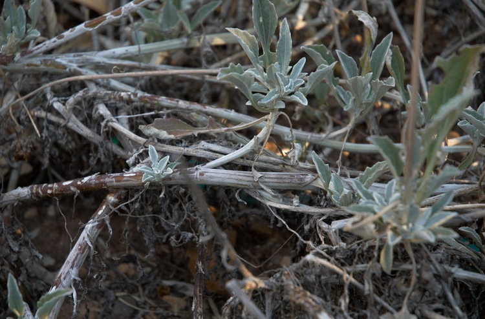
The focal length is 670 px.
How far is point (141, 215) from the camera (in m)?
0.462
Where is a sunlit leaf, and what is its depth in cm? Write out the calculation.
Location: (284, 47)
Opposite edges: (283, 73), (285, 18)
Size in the image = √((285 - 283)² + (73 - 18)²) = 55 px
Physical size ≈ 3.5 cm
Depth = focal length × physical size / size in the image = 670 × 3.5 / 55 = 42.6 cm
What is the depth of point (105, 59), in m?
0.511
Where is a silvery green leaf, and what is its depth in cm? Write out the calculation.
Location: (398, 71)
Opposite edges: (391, 45), (406, 104)
Size in the image = √((406 - 391)² + (104 - 45)²) = 61 px
Physical size ≈ 3.9 cm
Depth = focal length × physical size / size in the image = 670 × 3.9 / 61 = 42.8 cm
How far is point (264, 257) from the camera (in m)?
0.524
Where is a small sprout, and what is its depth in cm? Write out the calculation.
Location: (156, 167)
Opposite edges: (141, 181), (168, 156)
Size in the image = √((168 - 141)² + (181 - 156)²) = 37 px
Physical size ≈ 2.3 cm
Depth = focal length × physical size / size in the image = 670 × 2.3 / 37 = 41.6 cm
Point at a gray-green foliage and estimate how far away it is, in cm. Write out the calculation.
Location: (355, 79)
Opposite edges: (351, 126), (361, 11)
Size in the image = √((361 - 351)² + (126 - 11)²) = 115 px
Physical size ≈ 7.5 cm
Depth = focal length × physical size / size in the image = 670 × 7.5 / 115 = 43.7 cm
